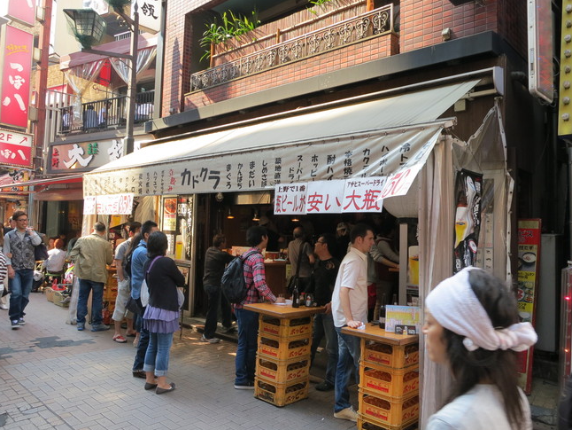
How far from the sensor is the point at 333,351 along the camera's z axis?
5724 mm

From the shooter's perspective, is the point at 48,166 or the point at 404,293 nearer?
the point at 404,293

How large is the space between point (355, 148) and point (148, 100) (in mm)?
11753

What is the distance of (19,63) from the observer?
1537 centimetres

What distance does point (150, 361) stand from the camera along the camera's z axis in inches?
224

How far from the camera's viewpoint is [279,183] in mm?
5725

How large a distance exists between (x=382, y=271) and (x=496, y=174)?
3.22 meters

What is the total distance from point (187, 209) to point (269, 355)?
5.68 meters

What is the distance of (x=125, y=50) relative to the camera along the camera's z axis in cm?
1496

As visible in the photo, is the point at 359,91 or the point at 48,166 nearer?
the point at 359,91

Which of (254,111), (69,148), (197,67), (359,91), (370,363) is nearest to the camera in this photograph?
(370,363)

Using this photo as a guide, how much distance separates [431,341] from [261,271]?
438cm

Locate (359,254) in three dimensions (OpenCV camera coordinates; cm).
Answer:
(86, 46, 492)

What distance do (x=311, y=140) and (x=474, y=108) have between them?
7.57 feet

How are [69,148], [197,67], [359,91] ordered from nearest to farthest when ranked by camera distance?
[359,91] < [197,67] < [69,148]

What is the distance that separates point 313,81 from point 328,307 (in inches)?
159

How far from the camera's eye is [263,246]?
236 inches

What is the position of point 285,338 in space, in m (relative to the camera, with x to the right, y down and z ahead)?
(0.00, 1.54, 5.37)

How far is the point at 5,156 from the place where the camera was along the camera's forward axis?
15.3m

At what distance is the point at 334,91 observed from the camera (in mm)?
7364

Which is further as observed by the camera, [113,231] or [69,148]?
[69,148]

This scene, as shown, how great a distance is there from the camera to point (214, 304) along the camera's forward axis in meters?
8.14

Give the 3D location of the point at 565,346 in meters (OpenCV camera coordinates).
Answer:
(3.07, 1.44, 4.65)
